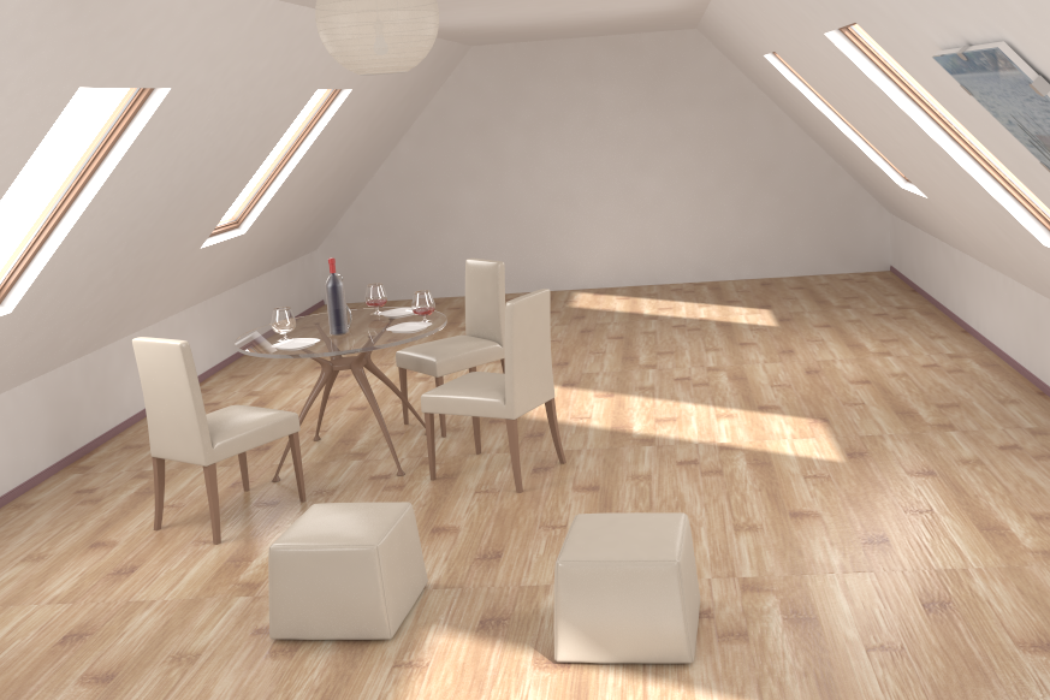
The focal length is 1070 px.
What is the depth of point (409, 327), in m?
6.005
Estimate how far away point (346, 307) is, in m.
6.131
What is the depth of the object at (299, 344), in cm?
579.4
